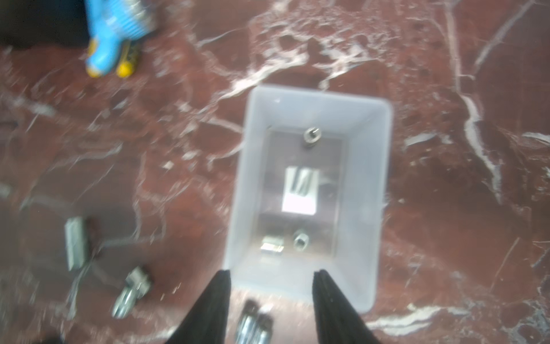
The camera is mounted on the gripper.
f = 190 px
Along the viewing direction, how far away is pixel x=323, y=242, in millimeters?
209

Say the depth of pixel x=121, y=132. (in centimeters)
23.5

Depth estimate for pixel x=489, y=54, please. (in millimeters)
217

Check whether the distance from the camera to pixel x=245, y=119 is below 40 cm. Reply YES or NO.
YES

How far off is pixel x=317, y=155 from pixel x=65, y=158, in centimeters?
30.4

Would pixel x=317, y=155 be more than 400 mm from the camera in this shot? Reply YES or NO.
NO

